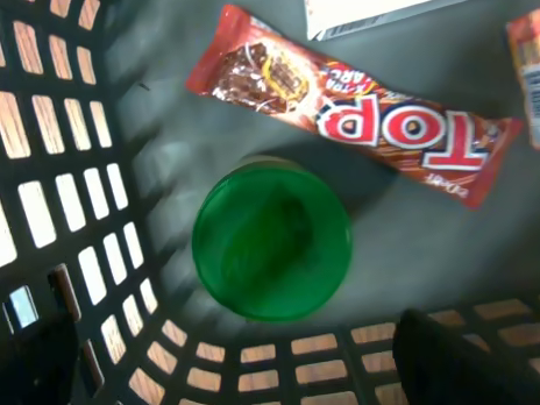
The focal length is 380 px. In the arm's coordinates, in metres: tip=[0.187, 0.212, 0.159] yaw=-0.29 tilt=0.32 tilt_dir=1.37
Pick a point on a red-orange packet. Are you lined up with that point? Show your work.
Red-orange packet: at (257, 72)
Where the gripper would land: (236, 266)
Error right in the image ≈ 0.009 m
Error up in the image ≈ 0.086 m
Image right, in the arm's axes = (cos(yaw), sin(yaw)) = (cos(-0.29), sin(-0.29)) = (0.958, -0.286)
Image up, in the arm's axes = (-sin(yaw), cos(yaw)) = (0.286, 0.958)
Move = error right × image right + error up × image up = 0.009 × (0.958, -0.286) + 0.086 × (0.286, 0.958) = (0.033, 0.080) m
Target = tip + move = (0.187, 0.212) + (0.033, 0.080) = (0.220, 0.292) m
Length of the move = √(0.033² + 0.080²) = 0.087 m
Lined up (within 0.02 m)? 0.087 ≥ 0.02, so no
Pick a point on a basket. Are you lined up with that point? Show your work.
Basket: at (6, 207)
Where the gripper would land: (236, 266)
Error right in the image ≈ -0.085 m
Error up in the image ≈ 0.023 m
Image right, in the arm's axes = (cos(yaw), sin(yaw)) = (cos(-0.29), sin(-0.29)) = (0.958, -0.286)
Image up, in the arm's axes = (-sin(yaw), cos(yaw)) = (0.286, 0.958)
Move = error right × image right + error up × image up = -0.085 × (0.958, -0.286) + 0.023 × (0.286, 0.958) = (-0.075, 0.046) m
Target = tip + move = (0.187, 0.212) + (-0.075, 0.046) = (0.112, 0.258) m
Length of the move = √((-0.075)² + 0.046²) = 0.088 m
Lined up (within 0.02 m)? 0.088 ≥ 0.02, so no
